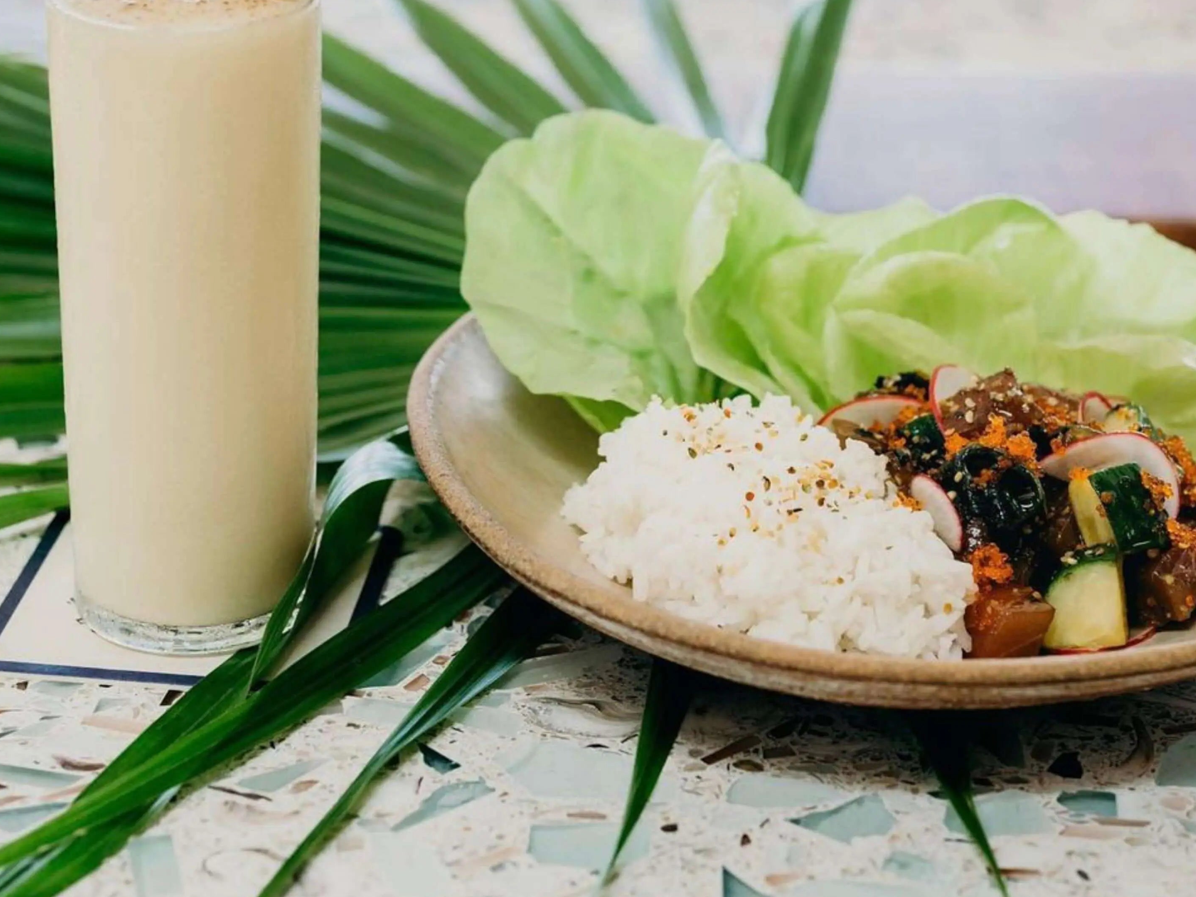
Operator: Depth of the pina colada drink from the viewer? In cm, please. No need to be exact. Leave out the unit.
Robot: 69
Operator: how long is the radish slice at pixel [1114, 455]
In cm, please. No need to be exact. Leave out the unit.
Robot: 3
